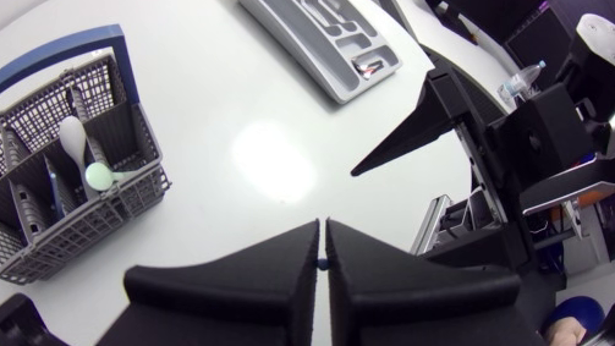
**Question:** Less than 21 cm between the lens and the point at <344, 98>?
**Answer:** No.

**Question:** Less than 60 cm between the lens and the point at <497, 56>?
**Answer:** No.

**Question:** Less than 20 cm between the lens and the point at <553, 117>?
**Answer:** Yes.

**Question:** Less than 10 cm between the lens and the point at <198, 208>?
**Answer:** No.

**Question:** Less than 60 cm between the lens and the point at <124, 26>?
**Answer:** Yes.

**Question:** Less than 78 cm between the lens and the point at <312, 208>?
**Answer:** Yes.

**Question:** From where this photo was taken, how far away is the point at <439, 48>?
**Answer:** Approx. 89.0 cm.

